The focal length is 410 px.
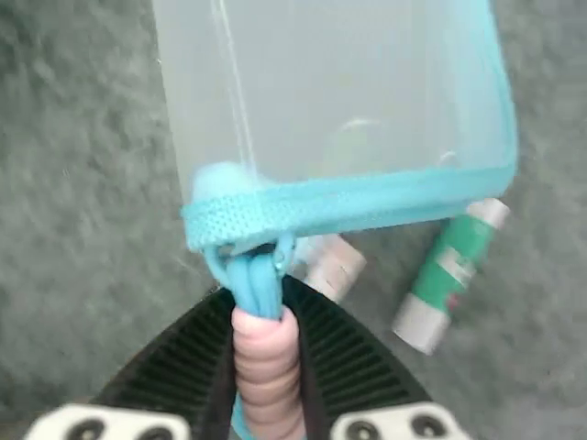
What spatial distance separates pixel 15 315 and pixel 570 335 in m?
0.286

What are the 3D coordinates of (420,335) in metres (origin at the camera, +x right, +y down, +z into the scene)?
(0.057, 0.056, 0.201)

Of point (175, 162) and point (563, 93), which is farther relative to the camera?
point (563, 93)

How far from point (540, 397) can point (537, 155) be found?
138 millimetres

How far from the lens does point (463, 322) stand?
0.222m

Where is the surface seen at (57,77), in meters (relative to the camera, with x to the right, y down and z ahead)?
(-0.103, -0.060, 0.174)

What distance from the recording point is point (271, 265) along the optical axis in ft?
0.375

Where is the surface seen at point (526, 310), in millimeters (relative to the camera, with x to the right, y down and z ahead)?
(123, 49, 227)

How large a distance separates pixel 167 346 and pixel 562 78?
0.225 meters

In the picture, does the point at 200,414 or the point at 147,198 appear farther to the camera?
the point at 147,198

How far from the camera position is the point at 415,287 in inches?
8.30

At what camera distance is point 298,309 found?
11.8 cm

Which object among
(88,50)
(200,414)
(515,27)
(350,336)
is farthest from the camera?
(515,27)

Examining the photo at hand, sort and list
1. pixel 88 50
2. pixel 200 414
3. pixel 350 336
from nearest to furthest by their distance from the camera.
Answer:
pixel 200 414, pixel 350 336, pixel 88 50

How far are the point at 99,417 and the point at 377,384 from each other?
5.3cm

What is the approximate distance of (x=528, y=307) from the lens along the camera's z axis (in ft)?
0.745

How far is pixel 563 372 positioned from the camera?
0.237 meters

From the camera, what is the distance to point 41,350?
0.192 m

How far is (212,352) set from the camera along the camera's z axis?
98mm

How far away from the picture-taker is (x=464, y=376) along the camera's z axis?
8.95 inches

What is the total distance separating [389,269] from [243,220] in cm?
12.5

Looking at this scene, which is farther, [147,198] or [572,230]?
[572,230]

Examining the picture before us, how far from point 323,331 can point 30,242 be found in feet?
0.486
